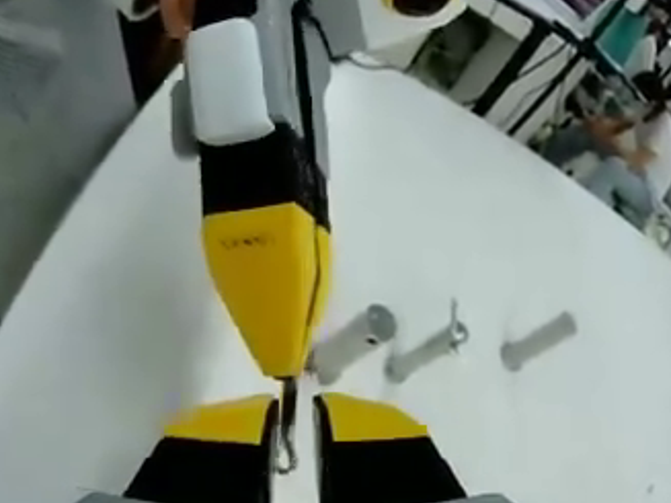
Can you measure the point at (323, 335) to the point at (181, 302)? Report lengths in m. 0.087
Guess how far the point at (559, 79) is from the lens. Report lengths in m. 1.644
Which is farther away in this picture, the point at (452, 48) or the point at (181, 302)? point at (452, 48)
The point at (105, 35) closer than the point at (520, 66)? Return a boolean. True
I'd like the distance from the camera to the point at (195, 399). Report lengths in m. 0.204
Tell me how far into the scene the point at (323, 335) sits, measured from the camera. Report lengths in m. 0.262
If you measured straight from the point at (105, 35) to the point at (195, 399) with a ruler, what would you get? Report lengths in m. 0.237
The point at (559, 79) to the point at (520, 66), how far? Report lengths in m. 1.156
